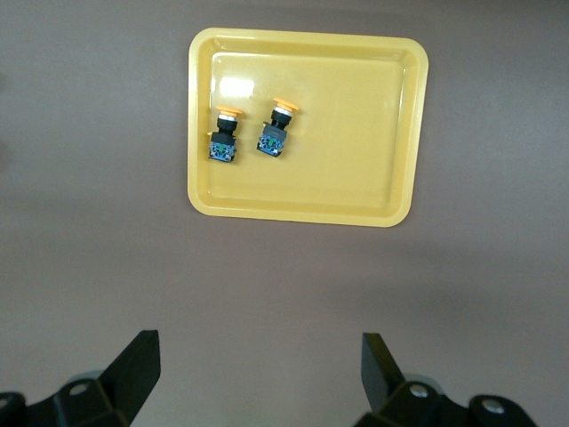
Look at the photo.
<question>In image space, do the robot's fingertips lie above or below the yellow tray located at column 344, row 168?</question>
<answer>below</answer>
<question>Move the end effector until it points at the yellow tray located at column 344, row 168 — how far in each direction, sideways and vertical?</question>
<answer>right: 4.0 inches, up: 3.5 inches</answer>
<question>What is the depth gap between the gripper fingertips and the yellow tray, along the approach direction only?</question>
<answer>~14.8 inches</answer>
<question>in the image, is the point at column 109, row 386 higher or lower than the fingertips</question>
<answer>lower</answer>
